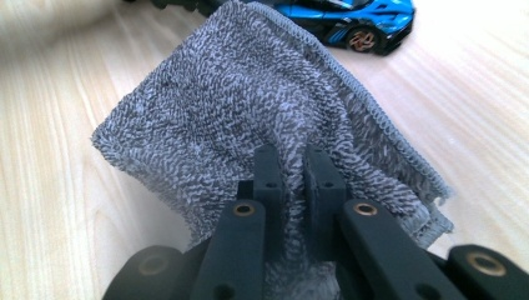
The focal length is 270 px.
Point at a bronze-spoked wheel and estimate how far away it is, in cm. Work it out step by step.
Position in the image: (362, 36)
Edges: (347, 40), (379, 40)
Span in pixels = 379 - 347 = 32 px
True span ≈ 2.2 cm
Depth = focal length × true span / span in pixels = 270 × 2.2 / 32 = 18.6 cm
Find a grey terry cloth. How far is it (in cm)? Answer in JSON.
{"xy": [226, 96], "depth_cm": 11.8}
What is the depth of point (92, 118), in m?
0.207
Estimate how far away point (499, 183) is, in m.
0.151
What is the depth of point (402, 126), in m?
0.173
